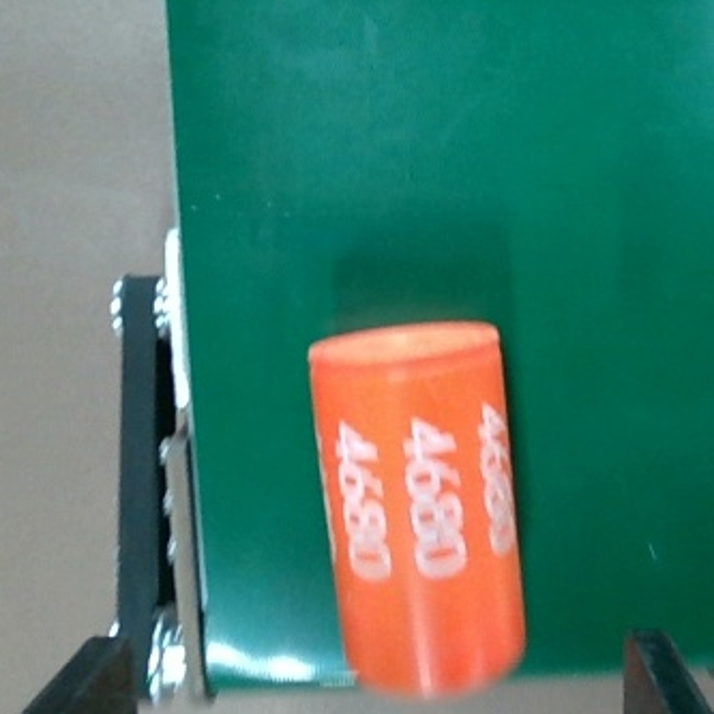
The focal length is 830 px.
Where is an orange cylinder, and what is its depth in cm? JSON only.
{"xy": [410, 402], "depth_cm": 19.4}
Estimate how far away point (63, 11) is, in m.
0.270
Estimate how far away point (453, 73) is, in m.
0.213
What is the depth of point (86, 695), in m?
0.128
